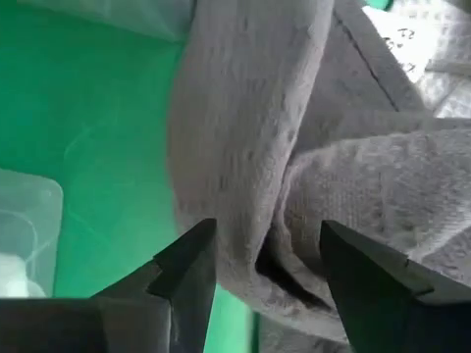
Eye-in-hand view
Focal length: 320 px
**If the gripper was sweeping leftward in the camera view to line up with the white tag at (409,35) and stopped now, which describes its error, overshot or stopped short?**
overshot

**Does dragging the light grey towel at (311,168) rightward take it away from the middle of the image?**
yes

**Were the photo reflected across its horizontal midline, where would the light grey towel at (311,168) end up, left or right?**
right

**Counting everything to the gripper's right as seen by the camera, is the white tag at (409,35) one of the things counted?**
yes

